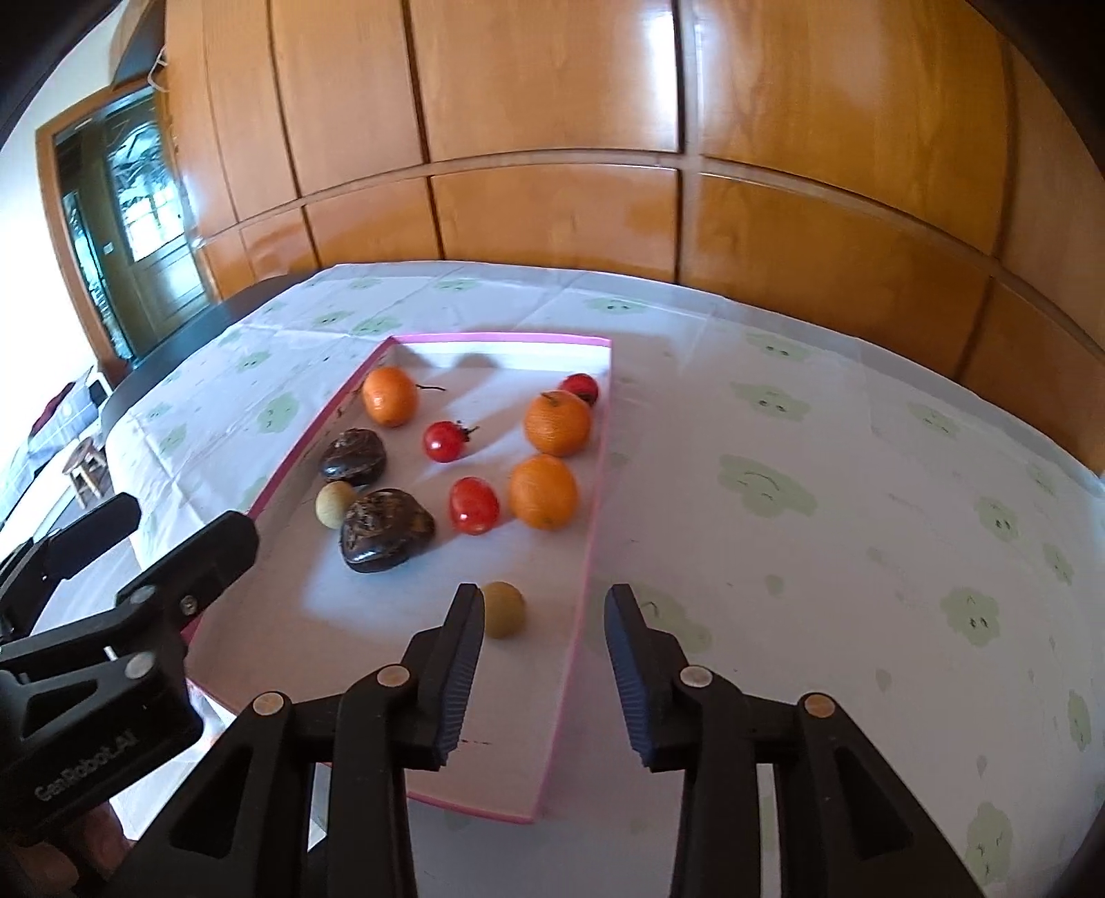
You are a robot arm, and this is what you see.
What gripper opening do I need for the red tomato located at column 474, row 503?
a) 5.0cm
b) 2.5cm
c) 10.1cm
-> b
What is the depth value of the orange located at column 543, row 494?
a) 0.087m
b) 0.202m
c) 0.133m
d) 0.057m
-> b
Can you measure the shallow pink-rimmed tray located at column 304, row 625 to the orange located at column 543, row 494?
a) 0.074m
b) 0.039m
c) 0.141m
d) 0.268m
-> c
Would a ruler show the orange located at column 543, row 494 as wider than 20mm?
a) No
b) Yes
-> b
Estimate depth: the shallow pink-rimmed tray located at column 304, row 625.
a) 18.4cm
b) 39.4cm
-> a
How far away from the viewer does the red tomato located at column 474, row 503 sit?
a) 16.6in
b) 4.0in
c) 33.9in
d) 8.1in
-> d
